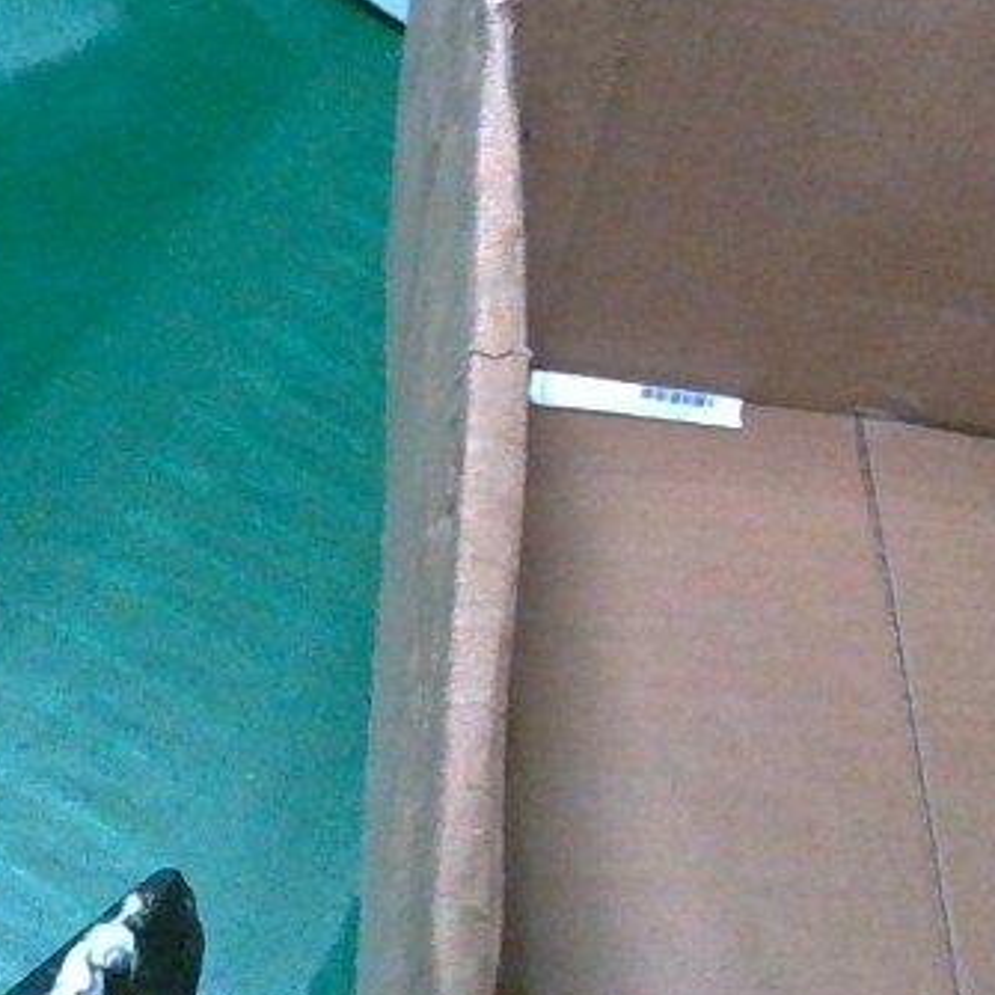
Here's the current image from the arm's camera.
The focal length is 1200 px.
Is the box at <815, 741> to the right of the dark green conveyor at <10, 185> or to the left of it, in the image? right
Imagine sliding the dark green conveyor at <10, 185> to where the white label strip at <675, 408> is: how far left/right, up/down and forward/back does it go, by the camera's axes? right by 21.7 cm, down by 7.3 cm, forward by 0.2 cm
Hey, if I nudge the gripper 40 cm forward, are the fingertips going to end up past the box at <815, 741>? True or false? true
